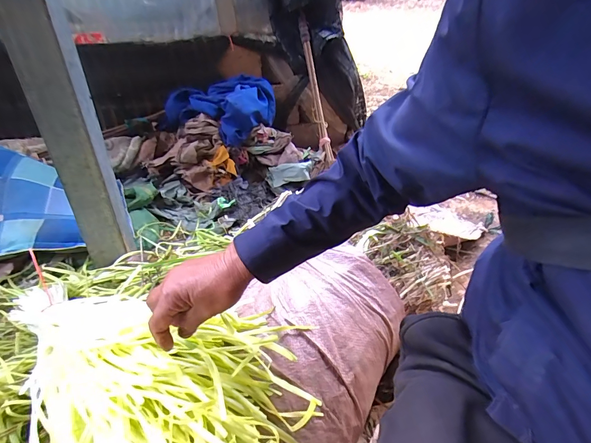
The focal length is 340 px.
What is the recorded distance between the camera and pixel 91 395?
16.87 inches

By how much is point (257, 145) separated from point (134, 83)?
20.71 inches

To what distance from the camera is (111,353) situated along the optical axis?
0.462 m

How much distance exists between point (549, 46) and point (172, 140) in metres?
1.508

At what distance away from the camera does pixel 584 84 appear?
0.161 meters

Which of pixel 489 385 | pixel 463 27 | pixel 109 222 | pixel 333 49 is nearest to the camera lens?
pixel 463 27

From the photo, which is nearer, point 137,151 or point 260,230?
point 260,230

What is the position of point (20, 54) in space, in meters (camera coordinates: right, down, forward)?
(-0.454, -0.276, 0.544)

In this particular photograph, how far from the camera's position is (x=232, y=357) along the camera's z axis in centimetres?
47.3

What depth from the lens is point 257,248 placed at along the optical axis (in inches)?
16.08

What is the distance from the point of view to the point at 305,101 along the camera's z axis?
1644mm

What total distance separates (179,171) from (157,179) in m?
0.091

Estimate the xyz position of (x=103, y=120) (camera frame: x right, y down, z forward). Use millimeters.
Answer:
(-813, -428, 1402)

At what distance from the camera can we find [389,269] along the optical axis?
2.118ft

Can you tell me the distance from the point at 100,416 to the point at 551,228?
501mm

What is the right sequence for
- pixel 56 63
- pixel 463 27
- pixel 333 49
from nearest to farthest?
1. pixel 463 27
2. pixel 56 63
3. pixel 333 49

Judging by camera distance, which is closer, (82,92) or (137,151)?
(82,92)

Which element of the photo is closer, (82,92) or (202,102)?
(82,92)

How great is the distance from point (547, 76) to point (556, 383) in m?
0.189

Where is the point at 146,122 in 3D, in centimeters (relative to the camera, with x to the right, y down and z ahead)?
(-64.3, -42.6, 143.9)

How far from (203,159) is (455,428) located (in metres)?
1.257

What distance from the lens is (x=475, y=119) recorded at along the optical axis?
229 mm

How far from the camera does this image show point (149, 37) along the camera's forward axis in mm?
1472
